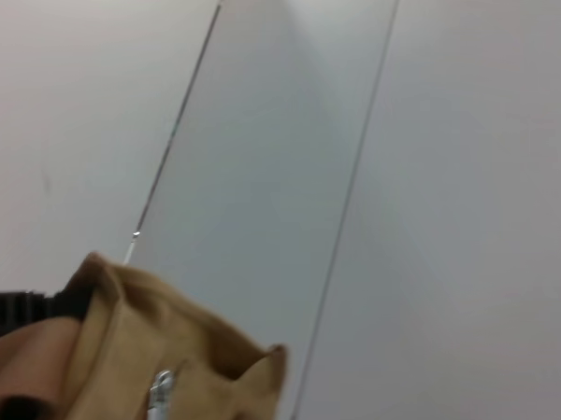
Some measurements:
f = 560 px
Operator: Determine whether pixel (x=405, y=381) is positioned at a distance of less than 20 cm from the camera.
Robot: No.
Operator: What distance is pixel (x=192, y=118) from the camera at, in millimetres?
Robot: I'd estimate 989 mm.
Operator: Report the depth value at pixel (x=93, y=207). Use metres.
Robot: I'd say 0.904 m.
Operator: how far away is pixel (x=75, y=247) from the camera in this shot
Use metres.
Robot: Estimated at 0.881 m.
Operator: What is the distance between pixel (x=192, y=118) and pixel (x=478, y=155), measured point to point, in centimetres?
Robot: I get 51.4 cm.
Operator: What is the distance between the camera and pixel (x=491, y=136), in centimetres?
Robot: About 66.5 cm.
